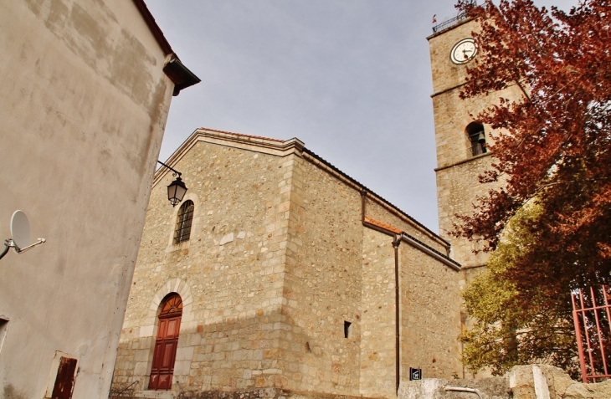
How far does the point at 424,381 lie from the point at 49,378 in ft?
16.4

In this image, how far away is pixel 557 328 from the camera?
10219mm

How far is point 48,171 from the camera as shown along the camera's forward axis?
5.39 m

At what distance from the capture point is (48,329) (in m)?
5.25

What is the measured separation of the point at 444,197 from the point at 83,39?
16.1 metres

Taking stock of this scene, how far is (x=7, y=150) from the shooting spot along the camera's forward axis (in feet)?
16.3

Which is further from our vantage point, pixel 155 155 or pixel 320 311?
pixel 320 311

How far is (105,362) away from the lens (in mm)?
5910

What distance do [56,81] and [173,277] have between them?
8092mm

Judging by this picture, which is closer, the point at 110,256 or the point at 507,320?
the point at 110,256

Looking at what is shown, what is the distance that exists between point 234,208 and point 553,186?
24.5 feet

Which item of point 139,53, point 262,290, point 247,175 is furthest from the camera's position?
point 247,175

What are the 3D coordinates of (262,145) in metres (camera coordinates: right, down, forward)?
(-1.15, -1.45, 12.44)

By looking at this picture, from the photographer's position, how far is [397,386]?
10734mm

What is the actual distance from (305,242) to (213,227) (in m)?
2.88

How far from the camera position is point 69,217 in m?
5.62

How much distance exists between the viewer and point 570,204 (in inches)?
339

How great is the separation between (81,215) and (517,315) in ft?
30.7

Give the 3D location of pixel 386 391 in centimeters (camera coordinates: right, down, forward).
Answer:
(187, 445, 1078)

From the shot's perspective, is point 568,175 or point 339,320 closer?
point 568,175

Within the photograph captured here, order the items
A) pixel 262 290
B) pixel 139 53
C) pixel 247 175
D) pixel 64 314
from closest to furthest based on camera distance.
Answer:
1. pixel 64 314
2. pixel 139 53
3. pixel 262 290
4. pixel 247 175

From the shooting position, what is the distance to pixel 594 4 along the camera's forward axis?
7.40m

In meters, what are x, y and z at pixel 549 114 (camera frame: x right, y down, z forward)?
(3.96, -1.39, 7.57)
